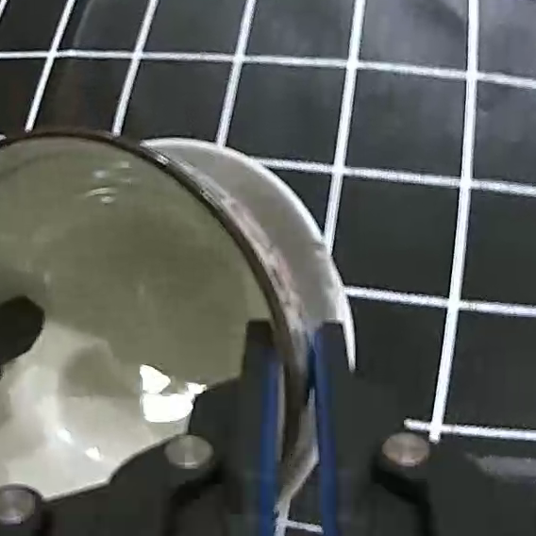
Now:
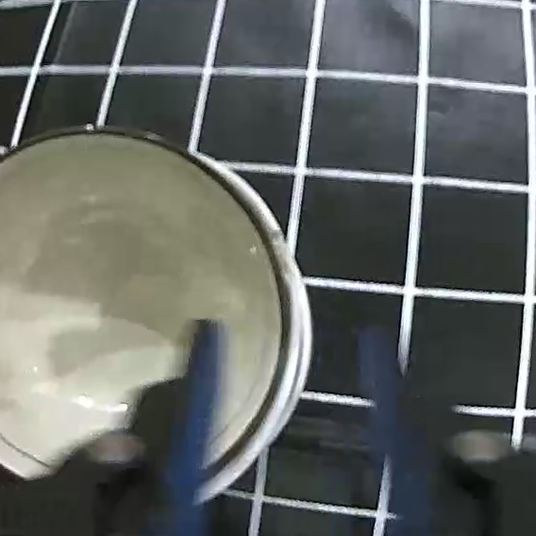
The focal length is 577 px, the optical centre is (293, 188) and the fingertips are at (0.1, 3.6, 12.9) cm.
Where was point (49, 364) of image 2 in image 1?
[54, 378]
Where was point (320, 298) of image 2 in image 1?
[361, 310]
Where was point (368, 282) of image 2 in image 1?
[410, 293]
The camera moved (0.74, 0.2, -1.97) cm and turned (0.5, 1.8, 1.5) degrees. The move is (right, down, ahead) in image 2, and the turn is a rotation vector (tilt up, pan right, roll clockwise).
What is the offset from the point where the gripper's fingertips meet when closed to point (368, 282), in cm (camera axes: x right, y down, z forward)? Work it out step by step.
In image 1: (410, 293)
Lens distortion: too large to triangulate
Depth ~ 23.0 cm
Right of the camera = (x - centre x) * depth / focal length = (368 - 293) * 23.0 / 577 = 3.0 cm
Down from the camera = (y - centre y) * depth / focal length = (282 - 188) * 23.0 / 577 = 3.7 cm
Offset = (right, down, depth) - fingertips = (3.0, 3.7, 23.0) - (0.1, 3.6, 12.9) = (2.9, 0.1, 10.1) cm
Would closing now pinch that exact spot? no
